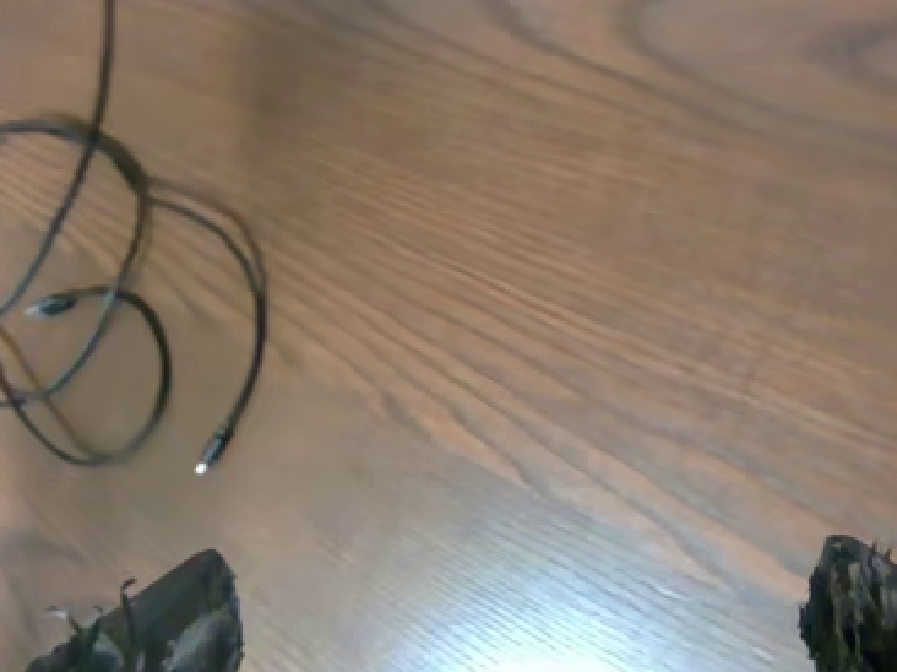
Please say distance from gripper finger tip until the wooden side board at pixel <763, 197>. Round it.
~12in
